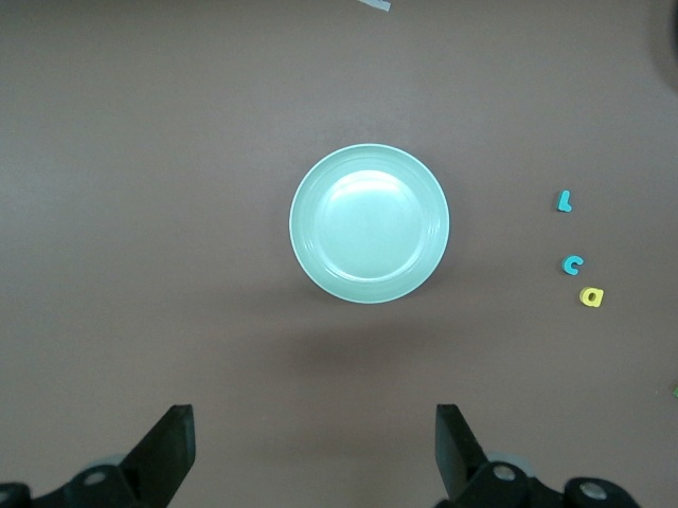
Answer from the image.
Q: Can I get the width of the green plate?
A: Approx. 19.6 centimetres
